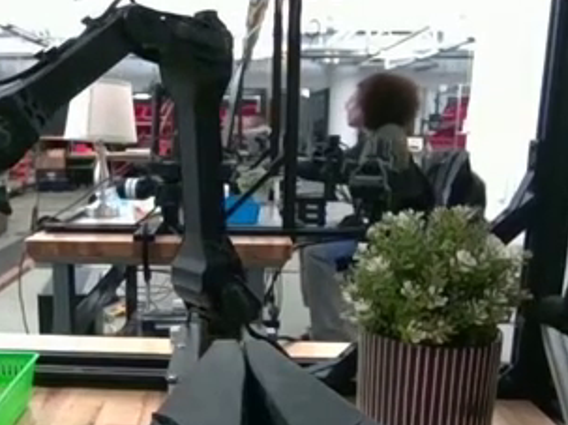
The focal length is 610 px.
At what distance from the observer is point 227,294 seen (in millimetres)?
697

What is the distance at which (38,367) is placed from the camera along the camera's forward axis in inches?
27.88

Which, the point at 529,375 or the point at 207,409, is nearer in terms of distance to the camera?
the point at 207,409

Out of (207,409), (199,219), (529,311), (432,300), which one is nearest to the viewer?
(207,409)

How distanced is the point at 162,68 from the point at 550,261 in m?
0.464

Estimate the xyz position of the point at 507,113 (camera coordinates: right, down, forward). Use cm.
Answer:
(127.7, -56.7, 381.6)

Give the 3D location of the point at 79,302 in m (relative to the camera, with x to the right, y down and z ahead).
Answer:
(-0.653, 0.286, 1.859)

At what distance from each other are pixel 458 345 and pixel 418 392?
57 mm

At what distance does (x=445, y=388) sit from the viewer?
56.5 cm

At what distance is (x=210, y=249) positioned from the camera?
0.676 metres

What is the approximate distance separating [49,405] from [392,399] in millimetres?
372

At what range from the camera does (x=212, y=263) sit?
0.681m

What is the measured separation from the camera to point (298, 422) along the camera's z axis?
0.238ft

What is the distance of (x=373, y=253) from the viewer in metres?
0.594

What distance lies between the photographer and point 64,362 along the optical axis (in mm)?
739

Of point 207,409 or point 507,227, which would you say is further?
point 507,227

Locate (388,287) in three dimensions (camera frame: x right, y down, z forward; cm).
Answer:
(9.4, 6.9, 57.1)

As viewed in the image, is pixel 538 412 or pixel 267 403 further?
pixel 538 412

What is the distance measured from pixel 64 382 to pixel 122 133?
1.501 m

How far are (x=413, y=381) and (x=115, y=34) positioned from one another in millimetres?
416

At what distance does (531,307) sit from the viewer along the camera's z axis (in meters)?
0.711

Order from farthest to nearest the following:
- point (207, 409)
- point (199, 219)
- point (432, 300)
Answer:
1. point (199, 219)
2. point (432, 300)
3. point (207, 409)

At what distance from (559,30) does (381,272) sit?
1.084ft
